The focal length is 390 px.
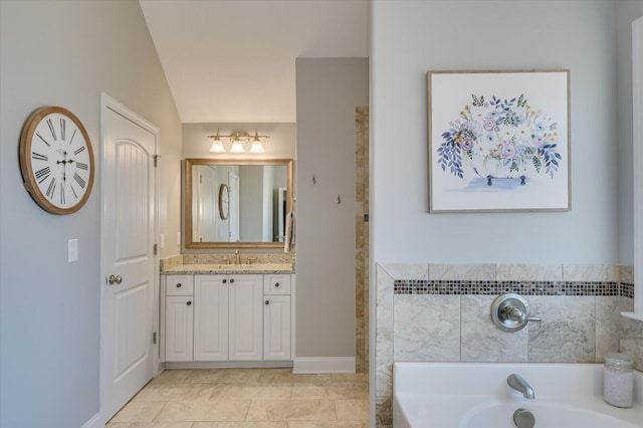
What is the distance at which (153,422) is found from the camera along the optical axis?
254 centimetres

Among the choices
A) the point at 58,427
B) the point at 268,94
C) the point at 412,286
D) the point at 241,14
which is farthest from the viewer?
the point at 268,94

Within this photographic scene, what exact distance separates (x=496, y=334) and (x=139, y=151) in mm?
2774

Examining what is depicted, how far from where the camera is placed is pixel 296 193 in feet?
11.3

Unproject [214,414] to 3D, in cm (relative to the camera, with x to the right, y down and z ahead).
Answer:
(-73, 137, 264)

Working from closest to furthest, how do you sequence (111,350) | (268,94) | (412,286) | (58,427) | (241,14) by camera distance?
(412,286) → (58,427) → (111,350) → (241,14) → (268,94)

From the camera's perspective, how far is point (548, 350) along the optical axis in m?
1.72

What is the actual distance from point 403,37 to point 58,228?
6.58ft

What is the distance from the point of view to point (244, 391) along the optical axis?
3.01 metres

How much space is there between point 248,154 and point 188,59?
1.05 meters

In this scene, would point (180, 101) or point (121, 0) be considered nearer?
point (121, 0)

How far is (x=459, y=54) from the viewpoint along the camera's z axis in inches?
68.7

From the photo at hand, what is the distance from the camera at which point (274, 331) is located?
11.3ft

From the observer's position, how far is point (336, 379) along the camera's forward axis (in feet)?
10.6

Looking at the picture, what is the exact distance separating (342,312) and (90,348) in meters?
1.91

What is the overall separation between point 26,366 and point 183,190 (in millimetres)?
2358

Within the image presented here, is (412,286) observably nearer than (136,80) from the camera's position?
Yes

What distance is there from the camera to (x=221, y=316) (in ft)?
11.3

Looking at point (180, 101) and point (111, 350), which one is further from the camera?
point (180, 101)

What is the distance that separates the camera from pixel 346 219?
343 centimetres

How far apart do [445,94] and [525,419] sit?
1.41m

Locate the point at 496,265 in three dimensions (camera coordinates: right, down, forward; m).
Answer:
(0.78, 0.23, 1.73)

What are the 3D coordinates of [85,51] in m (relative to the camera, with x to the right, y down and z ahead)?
(-1.42, -0.98, 2.33)
